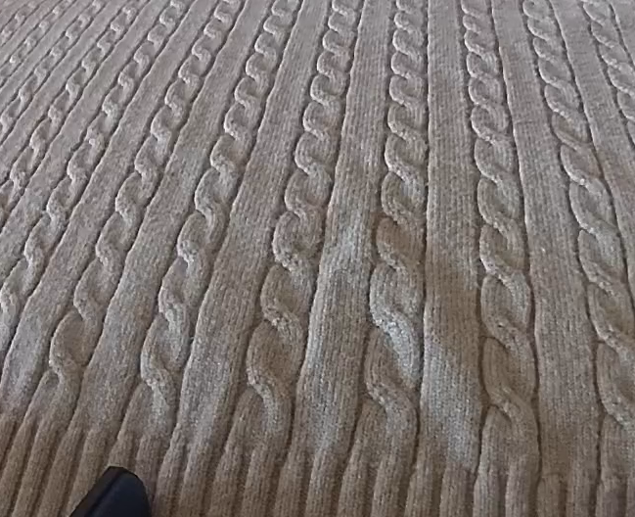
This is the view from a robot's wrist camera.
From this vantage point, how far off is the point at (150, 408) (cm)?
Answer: 12.8 cm from the camera.
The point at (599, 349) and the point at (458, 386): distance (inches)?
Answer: Looks like 1.4 in.
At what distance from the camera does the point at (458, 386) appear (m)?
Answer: It's roughly 0.123 m from the lens.
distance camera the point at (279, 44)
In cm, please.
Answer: It's 23.4 cm away.
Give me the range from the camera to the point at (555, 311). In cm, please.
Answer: It's roughly 13.3 cm from the lens.
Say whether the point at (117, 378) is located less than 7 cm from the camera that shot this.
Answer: no
